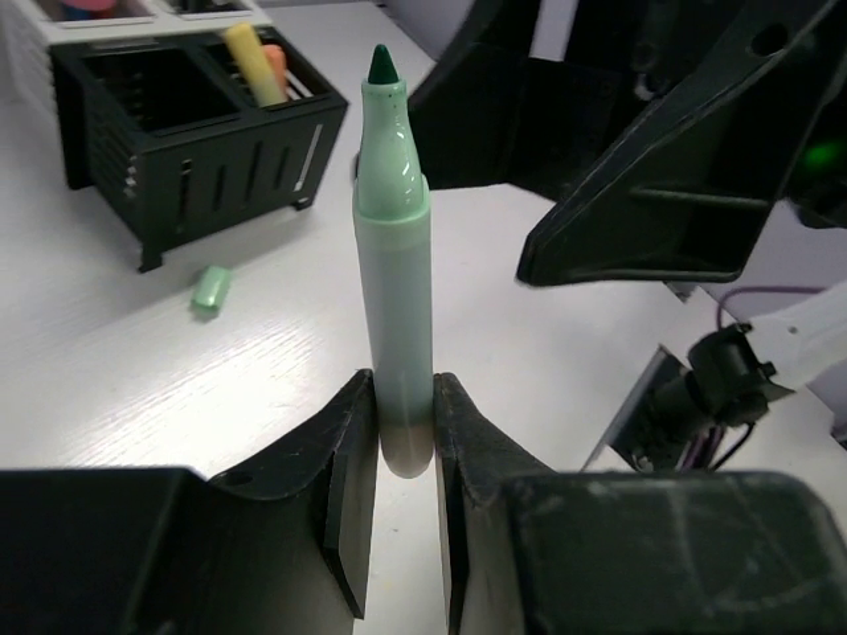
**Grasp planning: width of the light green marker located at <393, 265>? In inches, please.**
0.5 in

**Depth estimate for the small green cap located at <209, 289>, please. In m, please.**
0.422 m

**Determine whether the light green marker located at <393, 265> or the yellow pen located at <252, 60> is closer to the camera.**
the light green marker

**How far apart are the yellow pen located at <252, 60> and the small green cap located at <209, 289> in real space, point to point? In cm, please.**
19.0 cm

